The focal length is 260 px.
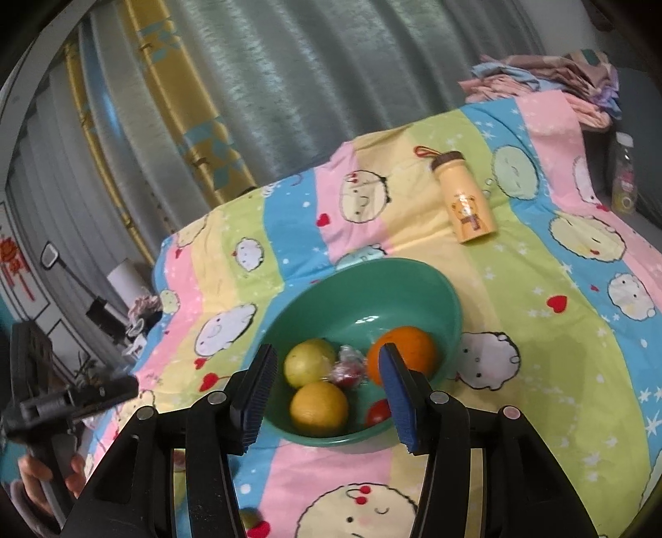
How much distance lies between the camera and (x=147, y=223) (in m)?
0.921

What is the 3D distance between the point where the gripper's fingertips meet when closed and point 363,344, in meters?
0.173

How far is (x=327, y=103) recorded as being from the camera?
71.4cm

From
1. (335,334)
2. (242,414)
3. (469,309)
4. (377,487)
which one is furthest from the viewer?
(335,334)

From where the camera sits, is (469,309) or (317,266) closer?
(469,309)

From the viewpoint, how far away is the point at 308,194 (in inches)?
19.03

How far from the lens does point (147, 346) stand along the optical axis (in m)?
0.563

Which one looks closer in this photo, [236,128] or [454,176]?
[454,176]

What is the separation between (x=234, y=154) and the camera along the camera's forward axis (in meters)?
0.861

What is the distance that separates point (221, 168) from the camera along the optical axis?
857mm

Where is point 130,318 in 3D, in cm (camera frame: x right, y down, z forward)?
(-69.3, 12.5, 69.1)

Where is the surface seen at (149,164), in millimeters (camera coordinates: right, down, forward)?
(-778, -515, 822)

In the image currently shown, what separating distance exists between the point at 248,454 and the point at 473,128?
0.610 m

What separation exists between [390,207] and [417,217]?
0.051m

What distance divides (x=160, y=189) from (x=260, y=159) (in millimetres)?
493

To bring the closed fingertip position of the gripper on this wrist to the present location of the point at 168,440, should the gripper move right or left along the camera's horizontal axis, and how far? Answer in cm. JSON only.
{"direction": "left", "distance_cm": 5.4}

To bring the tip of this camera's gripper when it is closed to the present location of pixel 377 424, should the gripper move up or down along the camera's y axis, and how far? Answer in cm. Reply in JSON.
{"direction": "down", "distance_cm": 4.8}

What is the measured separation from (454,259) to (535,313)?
0.158 m

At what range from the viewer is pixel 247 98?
69.8 centimetres

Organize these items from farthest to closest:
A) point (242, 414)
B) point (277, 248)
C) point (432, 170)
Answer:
point (277, 248) > point (432, 170) > point (242, 414)

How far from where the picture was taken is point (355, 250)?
1.557 ft

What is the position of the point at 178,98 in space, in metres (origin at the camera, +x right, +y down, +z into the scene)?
(-0.598, -0.732, 0.681)

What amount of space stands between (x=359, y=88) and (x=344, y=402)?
0.923m

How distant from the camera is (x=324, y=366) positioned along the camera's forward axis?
0.254m

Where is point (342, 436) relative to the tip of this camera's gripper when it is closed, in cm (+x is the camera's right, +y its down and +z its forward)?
(0.7, 5.8, 0.8)

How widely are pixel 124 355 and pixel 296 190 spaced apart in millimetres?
776
